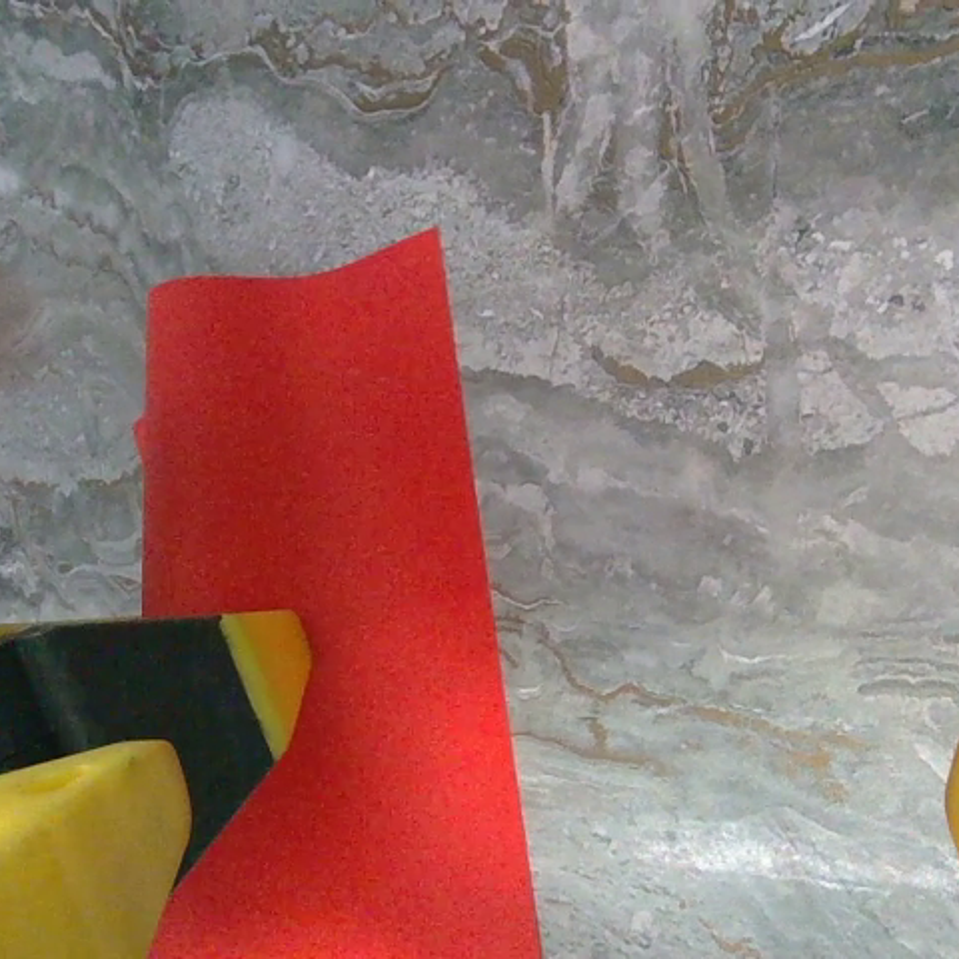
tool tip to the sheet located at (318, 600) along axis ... 12 cm
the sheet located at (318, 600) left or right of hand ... left
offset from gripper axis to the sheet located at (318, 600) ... 7 cm left, 6 cm down
